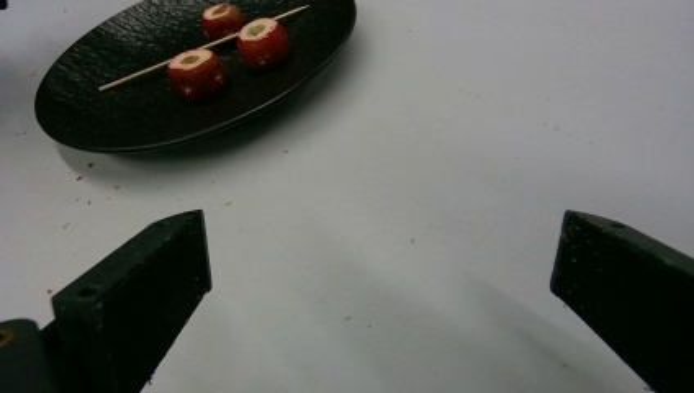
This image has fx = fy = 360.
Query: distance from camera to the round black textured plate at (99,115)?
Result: 206 millimeters from the camera.
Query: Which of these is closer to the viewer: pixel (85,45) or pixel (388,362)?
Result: Pixel (388,362) sits closer.
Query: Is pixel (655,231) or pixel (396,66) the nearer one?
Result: Should be pixel (655,231).
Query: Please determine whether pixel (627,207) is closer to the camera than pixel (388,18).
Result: yes
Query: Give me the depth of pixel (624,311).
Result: 70 millimeters from the camera.
